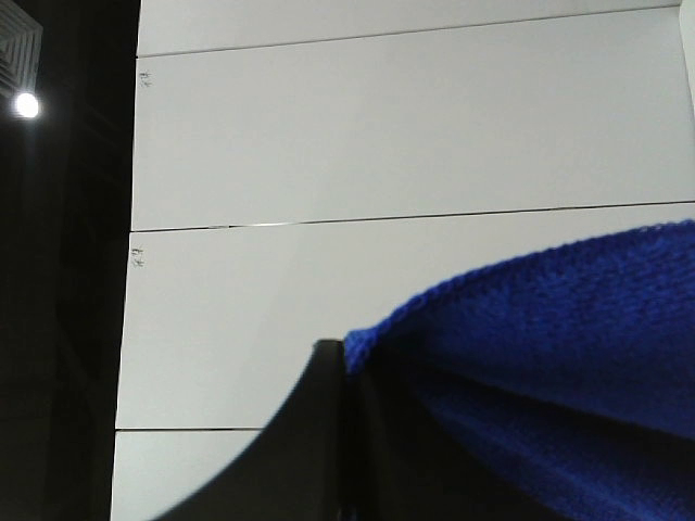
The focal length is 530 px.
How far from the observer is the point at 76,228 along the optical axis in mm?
3214

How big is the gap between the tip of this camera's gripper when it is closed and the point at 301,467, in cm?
5.1

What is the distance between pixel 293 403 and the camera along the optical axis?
0.09m

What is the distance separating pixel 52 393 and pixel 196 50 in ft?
8.36

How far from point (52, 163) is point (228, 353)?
8.562ft

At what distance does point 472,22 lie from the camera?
1134 millimetres

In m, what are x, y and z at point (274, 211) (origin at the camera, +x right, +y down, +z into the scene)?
(-0.149, -0.054, 1.119)

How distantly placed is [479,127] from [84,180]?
2873mm

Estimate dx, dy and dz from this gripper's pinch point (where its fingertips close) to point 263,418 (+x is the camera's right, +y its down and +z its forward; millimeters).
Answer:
(-157, 316, 910)

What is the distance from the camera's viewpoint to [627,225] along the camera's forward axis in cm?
102.7

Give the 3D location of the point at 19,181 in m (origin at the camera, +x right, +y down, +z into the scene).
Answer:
(-1.785, -0.302, 2.962)

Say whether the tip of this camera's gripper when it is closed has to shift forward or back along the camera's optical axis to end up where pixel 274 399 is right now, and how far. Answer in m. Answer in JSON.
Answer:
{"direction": "forward", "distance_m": 0.915}

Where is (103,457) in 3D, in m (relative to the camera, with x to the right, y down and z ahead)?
(-1.431, 1.308, 3.207)

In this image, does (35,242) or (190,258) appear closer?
(190,258)

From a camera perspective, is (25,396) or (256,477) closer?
(256,477)

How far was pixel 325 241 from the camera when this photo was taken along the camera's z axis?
1.09m

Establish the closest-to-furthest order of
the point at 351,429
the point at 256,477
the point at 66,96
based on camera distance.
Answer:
the point at 256,477, the point at 351,429, the point at 66,96

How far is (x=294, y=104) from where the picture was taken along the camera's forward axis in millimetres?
1159

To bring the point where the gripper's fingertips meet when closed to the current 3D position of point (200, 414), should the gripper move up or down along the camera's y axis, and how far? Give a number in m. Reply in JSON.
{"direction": "down", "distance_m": 0.314}

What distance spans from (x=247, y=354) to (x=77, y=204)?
261.3 centimetres

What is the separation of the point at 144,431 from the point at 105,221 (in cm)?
259.6

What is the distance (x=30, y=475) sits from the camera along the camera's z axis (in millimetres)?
2843

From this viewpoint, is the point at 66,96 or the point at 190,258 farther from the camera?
the point at 66,96

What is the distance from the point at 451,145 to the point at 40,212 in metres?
2.74

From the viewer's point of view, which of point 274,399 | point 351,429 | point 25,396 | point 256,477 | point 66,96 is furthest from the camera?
point 66,96

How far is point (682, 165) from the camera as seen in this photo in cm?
103.4

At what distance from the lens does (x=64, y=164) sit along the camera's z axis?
3188 millimetres
